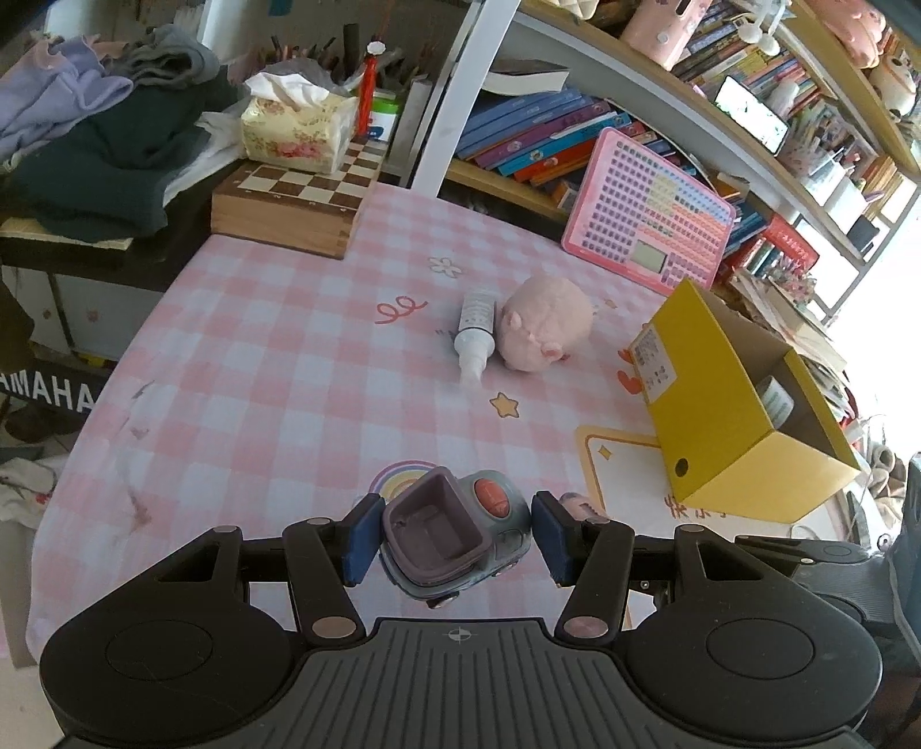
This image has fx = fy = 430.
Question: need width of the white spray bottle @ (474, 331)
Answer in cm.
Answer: 3.2 cm

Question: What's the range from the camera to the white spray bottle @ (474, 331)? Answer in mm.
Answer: 349 mm

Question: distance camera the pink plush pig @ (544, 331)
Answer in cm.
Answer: 34.5 cm

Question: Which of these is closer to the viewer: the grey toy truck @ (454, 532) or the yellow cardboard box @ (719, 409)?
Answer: The grey toy truck

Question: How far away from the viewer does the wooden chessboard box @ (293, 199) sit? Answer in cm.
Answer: 35.4 cm

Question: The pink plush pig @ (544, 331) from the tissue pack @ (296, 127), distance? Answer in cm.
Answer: 31.7 cm

